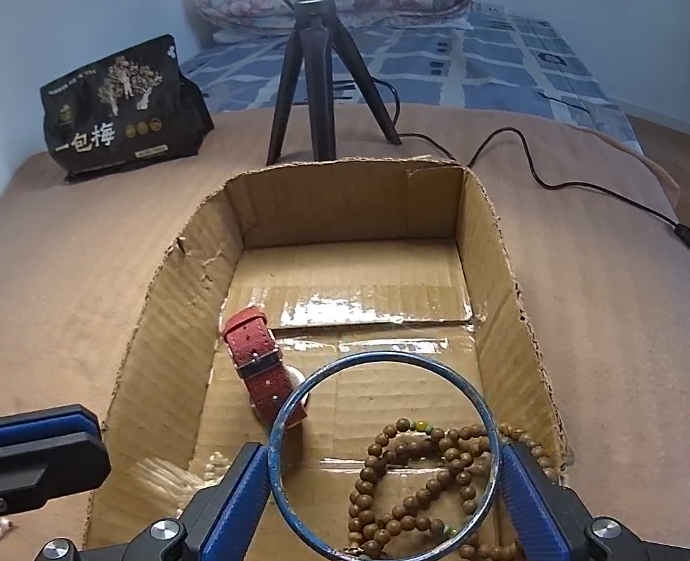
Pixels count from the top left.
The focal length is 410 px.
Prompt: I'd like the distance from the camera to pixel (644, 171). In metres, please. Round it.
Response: Roughly 0.35 metres.

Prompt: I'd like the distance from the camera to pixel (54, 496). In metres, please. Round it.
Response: Roughly 0.08 metres.

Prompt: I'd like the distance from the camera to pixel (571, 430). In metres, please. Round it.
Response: Roughly 0.18 metres.

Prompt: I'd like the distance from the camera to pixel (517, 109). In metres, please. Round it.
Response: Roughly 0.47 metres.

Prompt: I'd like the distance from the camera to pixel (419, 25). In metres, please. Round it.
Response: Roughly 0.87 metres.

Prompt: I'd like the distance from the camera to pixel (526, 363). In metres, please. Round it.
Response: Roughly 0.15 metres.

